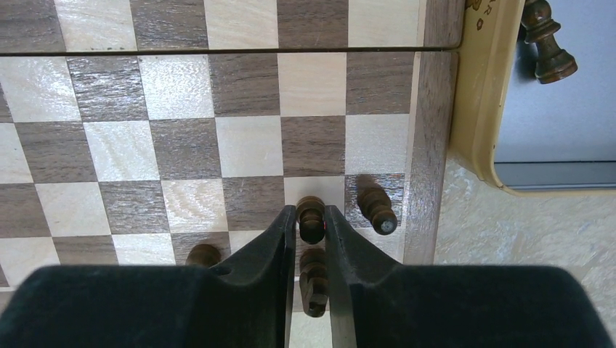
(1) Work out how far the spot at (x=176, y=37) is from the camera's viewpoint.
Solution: 0.135 m
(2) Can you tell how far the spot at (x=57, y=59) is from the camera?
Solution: 0.136 m
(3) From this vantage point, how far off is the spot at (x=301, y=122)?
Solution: 0.150 m
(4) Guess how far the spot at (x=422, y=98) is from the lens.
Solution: 0.148 m
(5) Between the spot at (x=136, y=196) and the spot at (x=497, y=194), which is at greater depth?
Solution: the spot at (x=497, y=194)
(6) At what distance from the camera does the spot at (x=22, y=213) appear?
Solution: 0.158 m
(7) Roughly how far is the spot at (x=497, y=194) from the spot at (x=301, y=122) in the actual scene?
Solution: 0.133 m
